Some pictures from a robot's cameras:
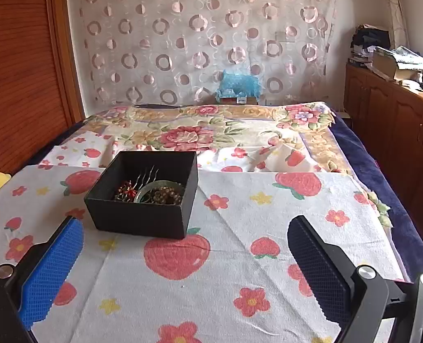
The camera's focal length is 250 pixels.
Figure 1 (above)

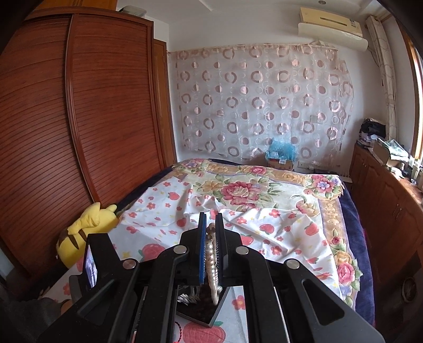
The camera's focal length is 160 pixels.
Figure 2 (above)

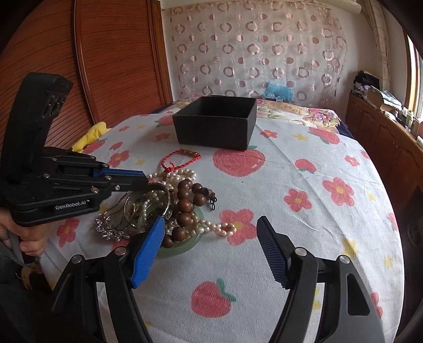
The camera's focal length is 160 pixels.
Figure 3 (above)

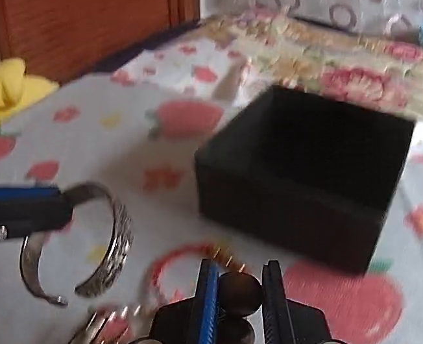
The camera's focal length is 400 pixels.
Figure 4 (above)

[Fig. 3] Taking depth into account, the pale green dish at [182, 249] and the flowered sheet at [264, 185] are 125 mm apart.
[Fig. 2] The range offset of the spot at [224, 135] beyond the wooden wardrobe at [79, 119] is 1436 mm.
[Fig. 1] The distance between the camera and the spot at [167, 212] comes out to 284 mm.
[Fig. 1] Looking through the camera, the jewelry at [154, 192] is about 340 mm away.
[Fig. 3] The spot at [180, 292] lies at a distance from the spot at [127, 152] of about 279 mm.
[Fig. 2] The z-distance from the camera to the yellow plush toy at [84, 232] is 538 mm.
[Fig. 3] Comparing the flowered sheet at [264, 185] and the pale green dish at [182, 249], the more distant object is the flowered sheet.
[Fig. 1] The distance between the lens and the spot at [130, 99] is 2201 mm.
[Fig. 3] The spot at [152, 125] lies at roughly 385 mm from the camera.
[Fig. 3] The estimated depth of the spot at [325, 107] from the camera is 1533 mm.
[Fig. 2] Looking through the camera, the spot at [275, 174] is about 1243 mm away.
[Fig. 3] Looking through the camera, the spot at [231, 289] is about 113 mm away.
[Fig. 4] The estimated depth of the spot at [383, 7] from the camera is 1817 mm.
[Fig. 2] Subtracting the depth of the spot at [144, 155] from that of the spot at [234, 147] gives 905 mm.
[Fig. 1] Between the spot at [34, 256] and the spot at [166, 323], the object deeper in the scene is the spot at [166, 323].
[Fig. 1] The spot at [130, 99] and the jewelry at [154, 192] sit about 2098 mm from each other.
